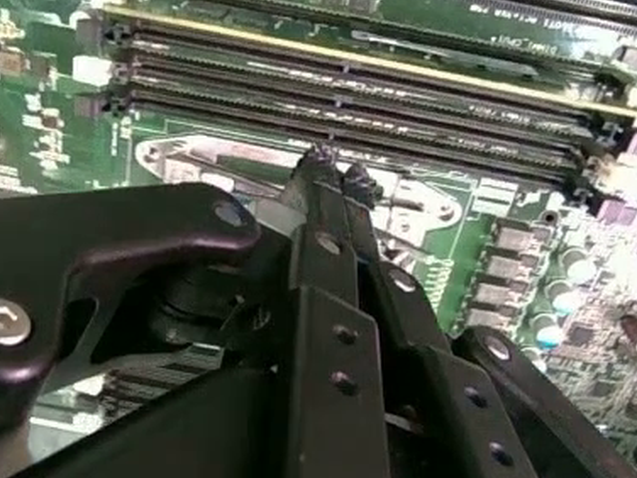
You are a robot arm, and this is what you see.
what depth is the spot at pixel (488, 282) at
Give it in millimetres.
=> It's roughly 220 millimetres from the lens.
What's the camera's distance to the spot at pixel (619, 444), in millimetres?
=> The depth is 260 millimetres.
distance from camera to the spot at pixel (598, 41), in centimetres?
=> Approximately 18.7 centimetres.
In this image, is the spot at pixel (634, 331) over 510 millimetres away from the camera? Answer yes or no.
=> No
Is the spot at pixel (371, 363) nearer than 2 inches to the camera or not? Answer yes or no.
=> No
